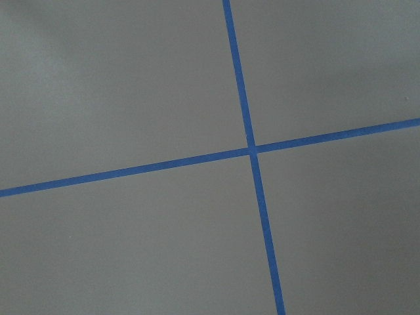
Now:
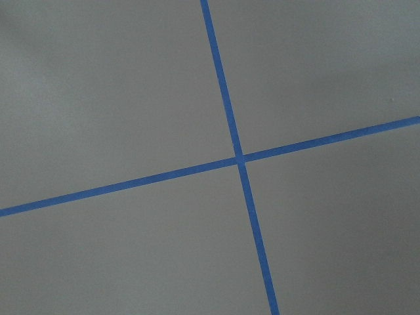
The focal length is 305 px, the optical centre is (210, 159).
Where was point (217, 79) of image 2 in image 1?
[233, 69]
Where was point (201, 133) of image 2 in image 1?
[215, 122]
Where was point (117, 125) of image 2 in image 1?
[131, 110]
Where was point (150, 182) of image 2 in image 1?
[161, 168]
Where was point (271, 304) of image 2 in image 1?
[276, 295]
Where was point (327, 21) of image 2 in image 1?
[346, 17]
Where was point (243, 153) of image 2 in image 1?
[256, 144]
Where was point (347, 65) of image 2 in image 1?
[363, 62]
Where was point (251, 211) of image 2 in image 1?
[261, 202]
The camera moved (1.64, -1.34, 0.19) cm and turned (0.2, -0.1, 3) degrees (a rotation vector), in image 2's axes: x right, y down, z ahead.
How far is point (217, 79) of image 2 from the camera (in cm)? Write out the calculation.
Same point in image 1: (233, 69)
Lens distortion: small
Without the rotation = (233, 69) rotated by (-0.2, 0.1, -3) degrees = (229, 69)
Disparity in x = 229 - 217 = 12 px
Pixels from centre = 229 - 210 = 19 px
Depth = (focal length × move right - pixels from centre × move ahead) / disparity = (305 × 1.64 - 19 × 0.19) / 12 = (500.2 - 3.61) / 12 = 496.59 / 12 = 41.4 cm
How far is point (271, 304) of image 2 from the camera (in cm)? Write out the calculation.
Same point in image 1: (276, 295)
Lens distortion: small
Without the rotation = (276, 295) rotated by (-0.2, 0.1, -3) degrees = (284, 293)
Disparity in x = 284 - 271 = 13 px
Pixels from centre = 284 - 210 = 74 px
Depth = (focal length × move right - pixels from centre × move ahead) / disparity = (305 × 1.64 - 74 × 0.19) / 13 = (500.2 - 14.06) / 13 = 486.14 / 13 = 37.4 cm
